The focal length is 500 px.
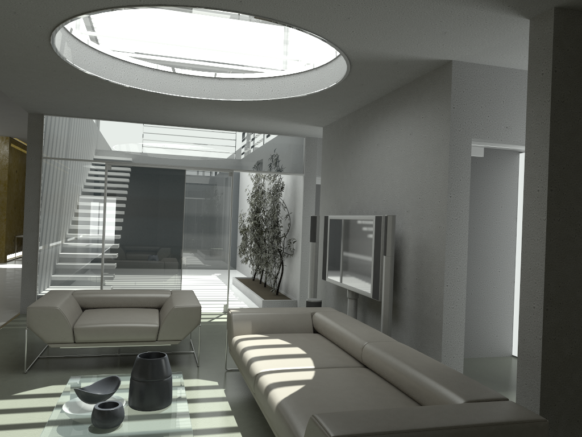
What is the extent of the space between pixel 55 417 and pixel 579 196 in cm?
334

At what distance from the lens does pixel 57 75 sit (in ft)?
16.0

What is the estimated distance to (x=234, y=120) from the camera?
6.78 metres

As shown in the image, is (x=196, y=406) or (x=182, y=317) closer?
(x=196, y=406)

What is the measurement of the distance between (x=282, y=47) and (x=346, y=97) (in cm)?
97

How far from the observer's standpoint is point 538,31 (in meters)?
3.07

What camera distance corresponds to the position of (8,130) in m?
12.2

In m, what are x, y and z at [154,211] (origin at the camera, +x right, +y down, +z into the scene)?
(-1.94, -0.10, 7.18)

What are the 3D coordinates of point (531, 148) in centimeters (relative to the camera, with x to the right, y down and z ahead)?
(148, -43, 309)

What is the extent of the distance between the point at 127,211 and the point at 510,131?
5087 millimetres

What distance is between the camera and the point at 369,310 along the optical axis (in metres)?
5.29

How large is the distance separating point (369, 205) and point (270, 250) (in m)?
3.16

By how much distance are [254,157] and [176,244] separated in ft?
5.67

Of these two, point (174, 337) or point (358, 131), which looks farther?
point (358, 131)

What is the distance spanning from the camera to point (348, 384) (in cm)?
299

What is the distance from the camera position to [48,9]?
3276 millimetres

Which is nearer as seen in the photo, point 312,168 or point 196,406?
point 196,406

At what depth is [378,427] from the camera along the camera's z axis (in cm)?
202

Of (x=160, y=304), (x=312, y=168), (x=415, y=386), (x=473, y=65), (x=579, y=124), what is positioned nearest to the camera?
(x=415, y=386)

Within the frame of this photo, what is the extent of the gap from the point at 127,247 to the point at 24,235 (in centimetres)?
133

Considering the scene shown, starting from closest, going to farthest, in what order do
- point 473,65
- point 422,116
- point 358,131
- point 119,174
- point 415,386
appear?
point 415,386, point 473,65, point 422,116, point 358,131, point 119,174

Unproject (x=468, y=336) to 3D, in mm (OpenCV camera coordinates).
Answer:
(1484, 986, 4213)

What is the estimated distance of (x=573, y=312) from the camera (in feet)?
9.87
